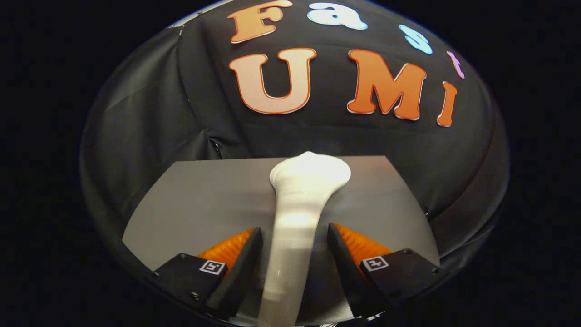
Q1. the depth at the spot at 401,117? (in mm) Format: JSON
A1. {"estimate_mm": 491}

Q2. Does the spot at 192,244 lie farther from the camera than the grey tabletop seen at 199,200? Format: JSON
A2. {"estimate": false}

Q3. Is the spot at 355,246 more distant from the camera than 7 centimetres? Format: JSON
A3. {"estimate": true}

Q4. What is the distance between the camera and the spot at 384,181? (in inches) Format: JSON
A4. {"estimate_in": 8.4}

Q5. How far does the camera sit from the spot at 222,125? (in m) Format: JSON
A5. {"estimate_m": 0.705}

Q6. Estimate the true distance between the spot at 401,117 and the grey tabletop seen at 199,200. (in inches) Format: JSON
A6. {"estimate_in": 29.8}

